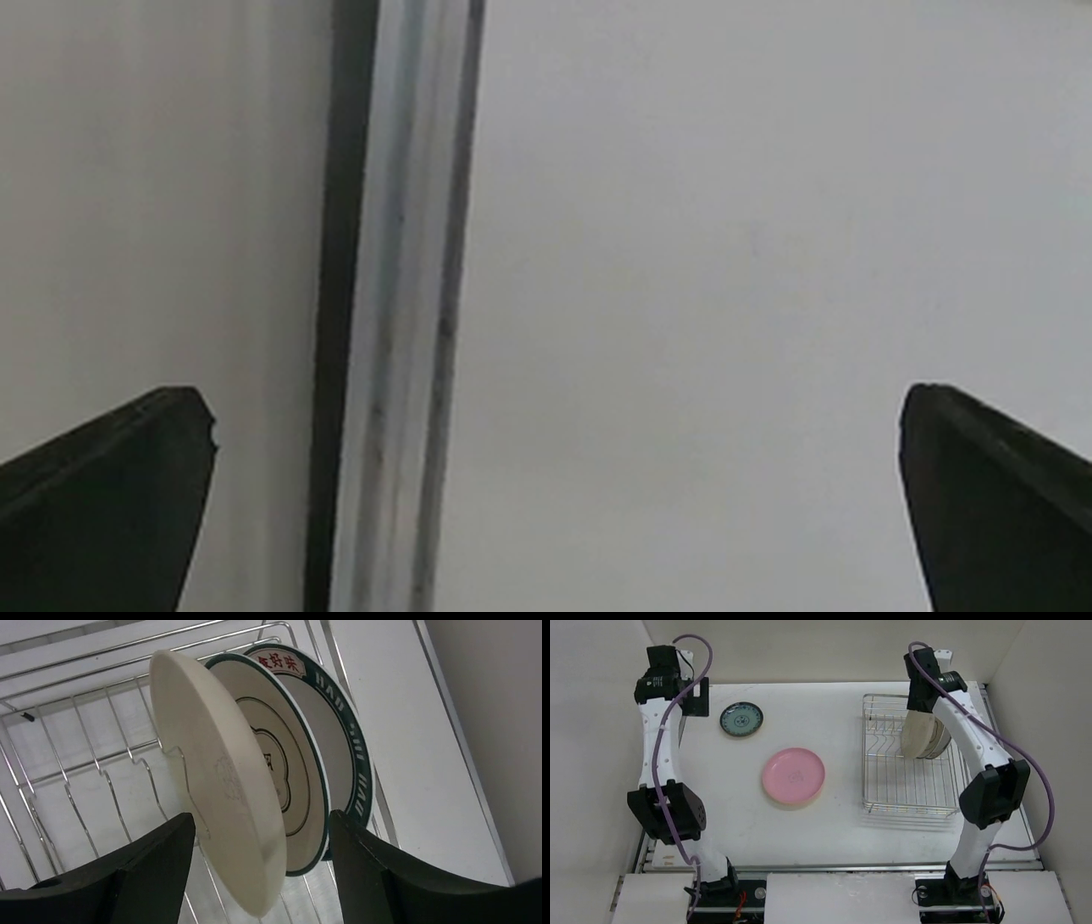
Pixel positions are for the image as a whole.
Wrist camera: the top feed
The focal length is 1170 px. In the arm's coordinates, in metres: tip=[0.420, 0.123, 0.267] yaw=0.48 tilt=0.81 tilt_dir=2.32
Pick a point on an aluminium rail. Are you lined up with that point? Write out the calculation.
Aluminium rail: at (409, 149)
Where the gripper would land if lowered vertically: (782, 249)
Gap right in the picture ≈ -0.137 m
Gap up in the picture ≈ 0.033 m
Picture right, in the arm's axes = (cos(yaw), sin(yaw)) = (cos(0.48), sin(0.48)) = (0.887, 0.462)
Picture up, in the arm's axes = (-sin(yaw), cos(yaw)) = (-0.462, 0.887)
Move = gap right × picture right + gap up × picture up = -0.137 × (0.887, 0.462) + 0.033 × (-0.462, 0.887) = (-0.137, -0.034) m
Target = tip + move = (0.420, 0.123) + (-0.137, -0.034) = (0.283, 0.089) m
Distance to move = √((-0.137)² + (-0.034)²) = 0.141 m
Lined up (within 0.02 m)? 0.141 ≥ 0.02, so no
